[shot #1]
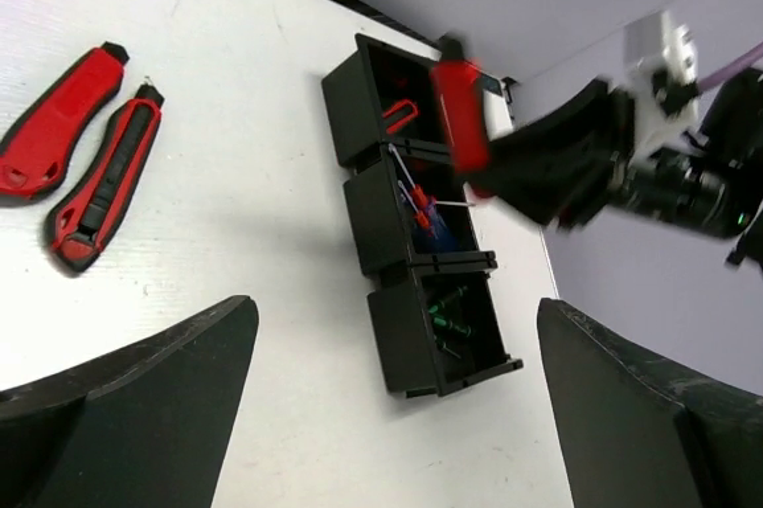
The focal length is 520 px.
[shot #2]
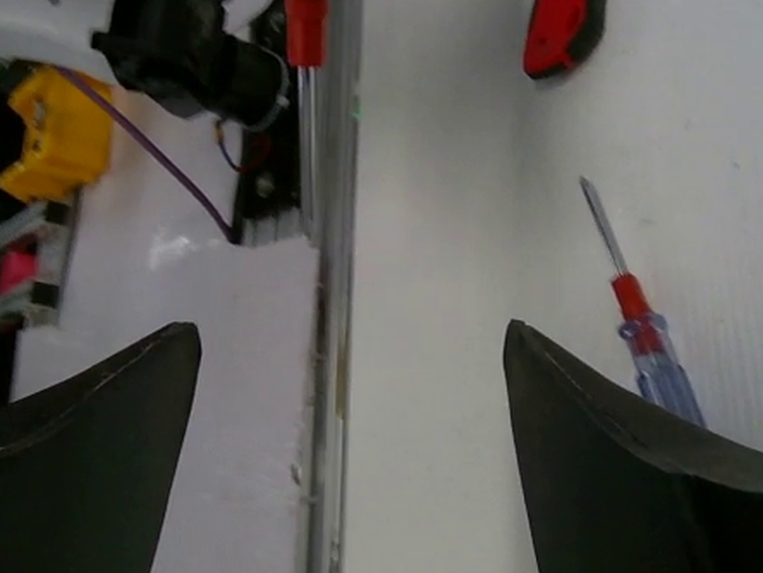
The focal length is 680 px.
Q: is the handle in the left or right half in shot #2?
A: right
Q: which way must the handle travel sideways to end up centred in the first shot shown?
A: right
